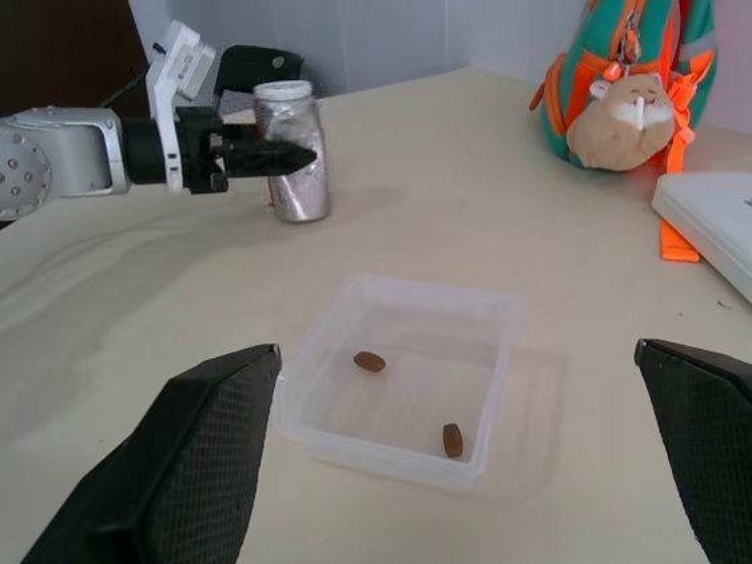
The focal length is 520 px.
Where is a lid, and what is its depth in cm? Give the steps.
Pixel: (289, 90)
Endpoints: (254, 93), (311, 89)
Span in the image = √((311 - 254)² + (93 - 89)²) = 57 px
Physical span ≈ 4.4 cm
Depth = focal length × physical span / span in the image = 520 × 4.4 / 57 = 40.1 cm
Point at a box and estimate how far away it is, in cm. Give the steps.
Pixel: (444, 340)
Endpoints: (299, 350), (499, 397)
Span in the image = √((499 - 299)² + (397 - 350)²) = 205 px
Physical span ≈ 11.9 cm
Depth = focal length × physical span / span in the image = 520 × 11.9 / 205 = 30.2 cm
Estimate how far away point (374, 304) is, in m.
0.36
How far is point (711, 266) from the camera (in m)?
0.39
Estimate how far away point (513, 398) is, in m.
0.29
